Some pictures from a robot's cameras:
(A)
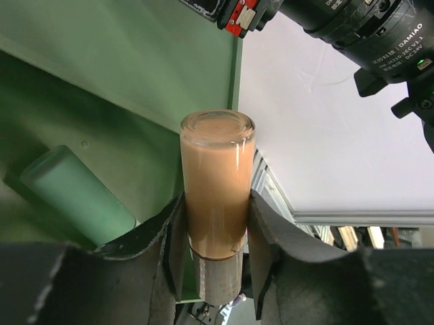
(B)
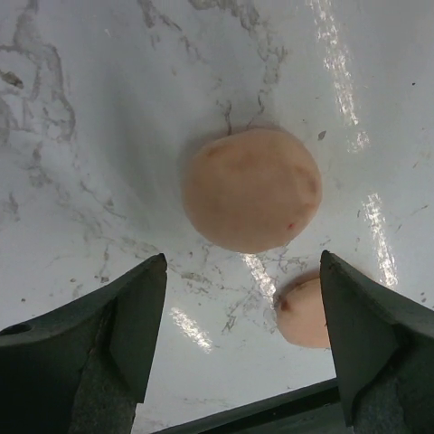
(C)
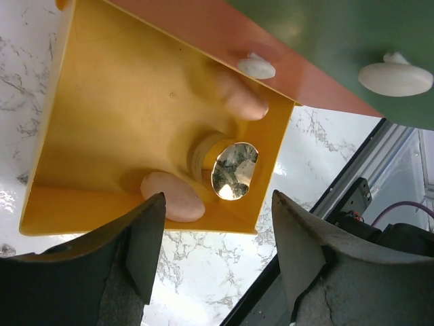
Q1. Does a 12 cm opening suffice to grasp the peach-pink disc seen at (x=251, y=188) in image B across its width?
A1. Yes

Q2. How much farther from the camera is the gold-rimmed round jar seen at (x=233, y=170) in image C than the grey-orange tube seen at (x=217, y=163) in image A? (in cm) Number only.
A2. 13.2

